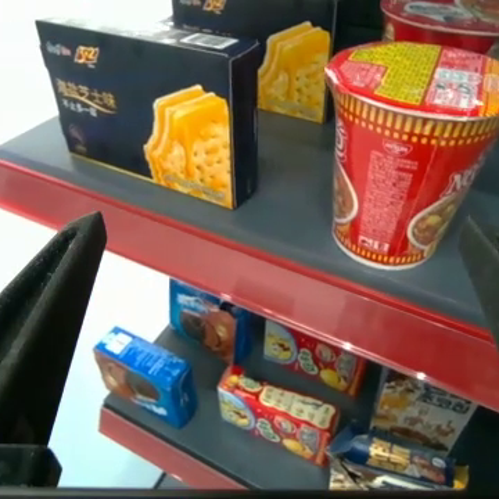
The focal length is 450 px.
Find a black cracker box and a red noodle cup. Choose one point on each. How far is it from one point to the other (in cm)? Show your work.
Black cracker box: at (157, 104), depth ≈ 30.3 cm
Red noodle cup: at (420, 146), depth ≈ 20.5 cm
Offset across the image ≈ 14.9 cm
Depth offset = 30.3 − 20.5 = 9.8 cm
Distance = √(offset across the image² + depth offset²) = √(14.9² + 9.8²) = 17.8 cm
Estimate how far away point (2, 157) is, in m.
0.383
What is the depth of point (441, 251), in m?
0.280
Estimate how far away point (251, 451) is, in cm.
60.3
